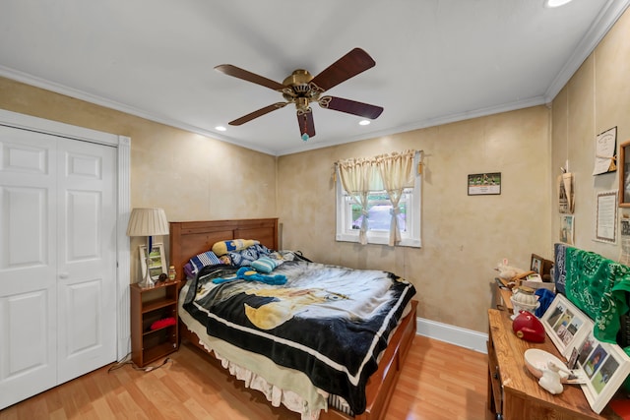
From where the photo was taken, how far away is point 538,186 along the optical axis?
234 cm

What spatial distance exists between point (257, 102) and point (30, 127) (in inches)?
73.2

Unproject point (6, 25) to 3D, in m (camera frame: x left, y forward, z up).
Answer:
(1.82, 1.38, 1.09)

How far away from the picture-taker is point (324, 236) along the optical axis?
3725 mm

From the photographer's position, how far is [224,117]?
107 inches

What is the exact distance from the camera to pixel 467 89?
6.97 ft

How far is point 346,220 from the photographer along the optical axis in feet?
11.7

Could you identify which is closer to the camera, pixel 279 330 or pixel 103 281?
pixel 279 330

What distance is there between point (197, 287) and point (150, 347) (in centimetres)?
92

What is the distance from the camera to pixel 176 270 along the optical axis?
2.75 m

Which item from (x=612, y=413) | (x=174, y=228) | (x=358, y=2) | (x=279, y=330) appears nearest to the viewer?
(x=612, y=413)

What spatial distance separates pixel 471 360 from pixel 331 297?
5.43ft

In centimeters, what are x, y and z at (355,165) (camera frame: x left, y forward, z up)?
(-59, 338, 64)

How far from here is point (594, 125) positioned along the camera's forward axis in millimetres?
1518

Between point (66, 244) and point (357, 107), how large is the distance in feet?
9.28

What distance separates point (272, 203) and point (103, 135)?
94.0 inches

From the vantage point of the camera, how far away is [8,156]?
1854 millimetres

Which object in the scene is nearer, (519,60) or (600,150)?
(600,150)

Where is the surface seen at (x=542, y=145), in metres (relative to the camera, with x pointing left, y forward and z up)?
(-2.27, 2.33, 0.65)

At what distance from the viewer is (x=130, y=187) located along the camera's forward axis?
2465 millimetres

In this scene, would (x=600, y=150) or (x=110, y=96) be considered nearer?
(x=600, y=150)

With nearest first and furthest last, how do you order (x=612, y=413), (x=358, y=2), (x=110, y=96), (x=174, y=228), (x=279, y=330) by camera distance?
(x=612, y=413) < (x=358, y=2) < (x=279, y=330) < (x=110, y=96) < (x=174, y=228)

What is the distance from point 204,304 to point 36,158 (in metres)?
1.88
